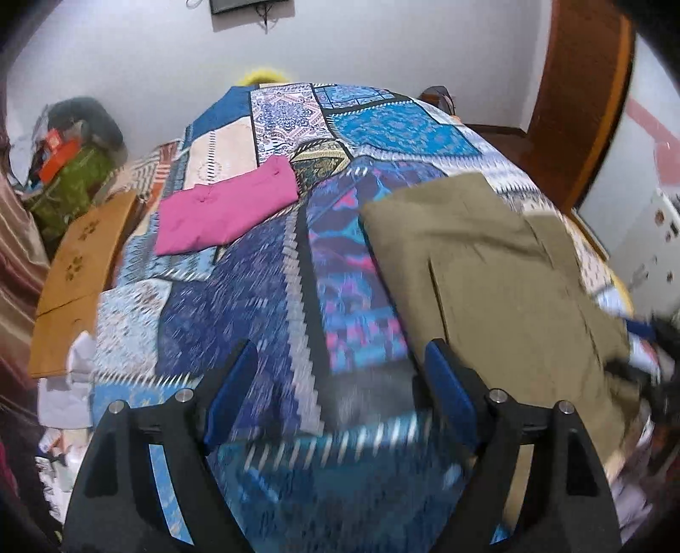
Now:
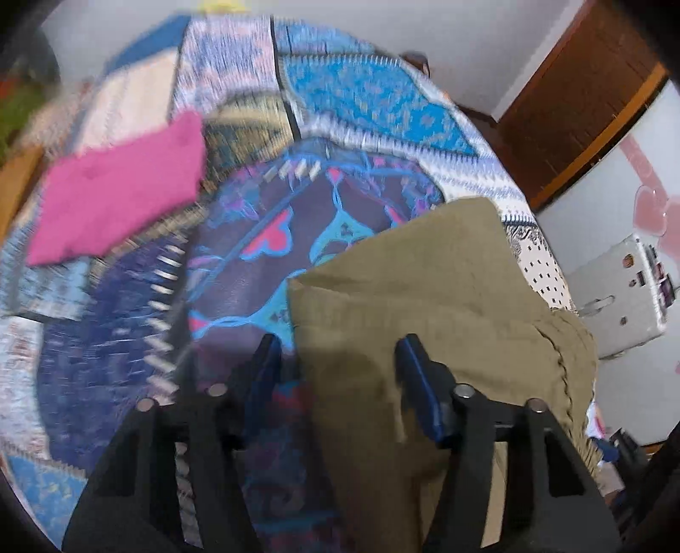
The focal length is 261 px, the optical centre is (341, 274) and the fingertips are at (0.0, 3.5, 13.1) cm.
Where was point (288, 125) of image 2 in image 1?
[345, 153]
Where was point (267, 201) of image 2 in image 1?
[341, 186]
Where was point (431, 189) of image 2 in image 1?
[438, 174]
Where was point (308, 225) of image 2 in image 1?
[365, 194]
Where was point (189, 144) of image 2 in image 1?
[282, 173]
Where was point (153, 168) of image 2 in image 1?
[260, 190]
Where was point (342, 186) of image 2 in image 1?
[381, 177]
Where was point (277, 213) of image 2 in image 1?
[348, 190]
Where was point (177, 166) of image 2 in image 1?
[278, 185]
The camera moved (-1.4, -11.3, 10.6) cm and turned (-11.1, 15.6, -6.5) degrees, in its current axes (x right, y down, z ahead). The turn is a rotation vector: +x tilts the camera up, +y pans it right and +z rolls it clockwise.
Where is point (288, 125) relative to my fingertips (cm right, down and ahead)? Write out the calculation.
Match in image 1: (345, 153)
Lens distortion: too large to triangulate
Depth ≈ 20.5 cm
Right of the camera ≈ -4.7 cm
Down from the camera ≈ -13.4 cm
Offset = (right, down, depth) - fingertips = (-4.7, -13.4, 20.5) - (0.0, 3.5, 13.1) = (-4.7, -16.9, 7.4) cm
If I closed now, would that point be between the fingertips? no
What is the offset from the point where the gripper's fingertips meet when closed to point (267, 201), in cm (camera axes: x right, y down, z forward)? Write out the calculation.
Match in image 1: (341, 186)
Lens distortion: small
Corrected for the turn = (341, 186) rotated by (11.1, -15.6, 6.5) degrees = (279, 117)
Parallax in y = 117 - 201 = -84 px
Pixels from centre = 117 - 274 = -157 px
Depth = (focal length × move down - pixels from centre × move ahead) / parallax = (261 × (-11.3) - (-157) × 10.6) / (-84) = (-2949.3 - (-1664.2)) / (-84) = -1285.1 / (-84) = 15.3 cm
Right of the camera ≈ -4.6 cm
Down from the camera ≈ -4.5 cm
Offset = (right, down, depth) - fingertips = (-4.6, -4.5, 15.3) - (0.0, 3.5, 13.1) = (-4.6, -8.0, 2.2) cm
If I closed now, would that point be between the fingertips? no
